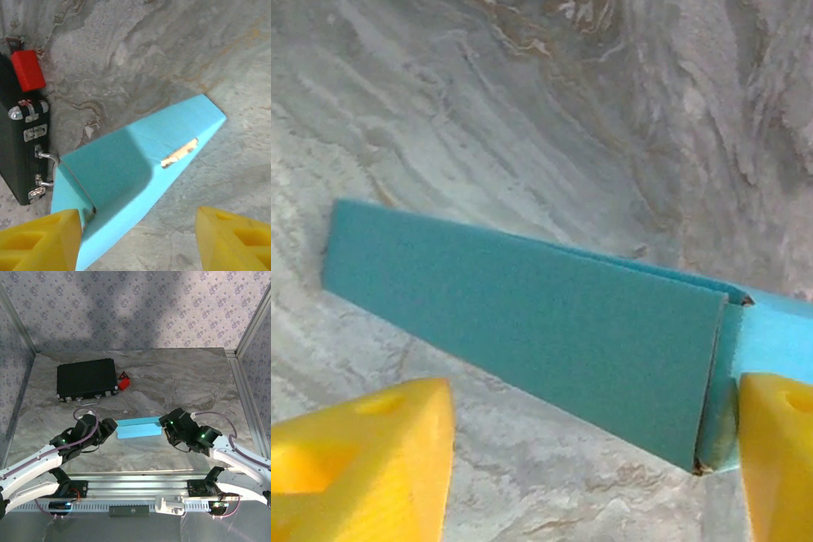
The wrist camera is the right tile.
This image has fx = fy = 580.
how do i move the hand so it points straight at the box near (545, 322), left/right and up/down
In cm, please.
left by 0.8 cm, up by 0.4 cm
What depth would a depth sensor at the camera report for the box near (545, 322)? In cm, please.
10.6 cm
